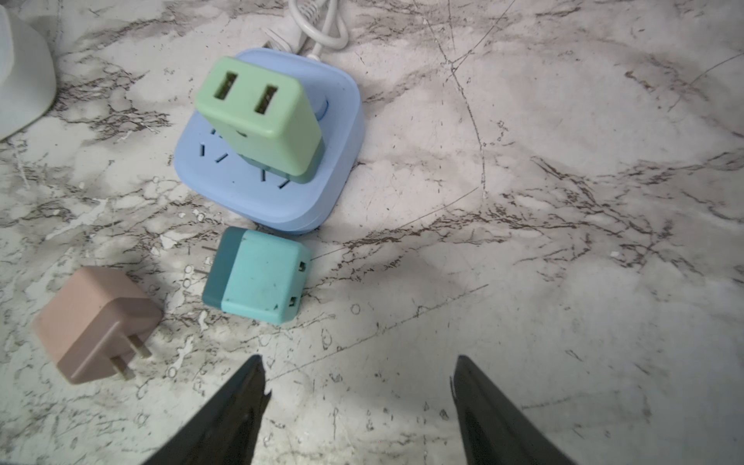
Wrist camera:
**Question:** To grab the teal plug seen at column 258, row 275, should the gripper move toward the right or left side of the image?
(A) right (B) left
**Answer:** (B)

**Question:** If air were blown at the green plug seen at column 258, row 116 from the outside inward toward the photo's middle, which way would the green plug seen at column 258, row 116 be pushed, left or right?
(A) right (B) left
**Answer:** (A)

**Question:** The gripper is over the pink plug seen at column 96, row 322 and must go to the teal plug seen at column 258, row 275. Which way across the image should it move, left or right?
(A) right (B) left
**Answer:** (A)

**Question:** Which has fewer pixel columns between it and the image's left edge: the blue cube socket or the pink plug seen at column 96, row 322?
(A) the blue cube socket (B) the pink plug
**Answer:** (B)

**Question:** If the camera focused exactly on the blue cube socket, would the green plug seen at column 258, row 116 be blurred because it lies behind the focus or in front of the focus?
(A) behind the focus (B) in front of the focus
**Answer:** (B)

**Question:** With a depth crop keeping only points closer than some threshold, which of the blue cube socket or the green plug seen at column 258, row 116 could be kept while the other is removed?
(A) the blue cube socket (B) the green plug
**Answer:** (B)

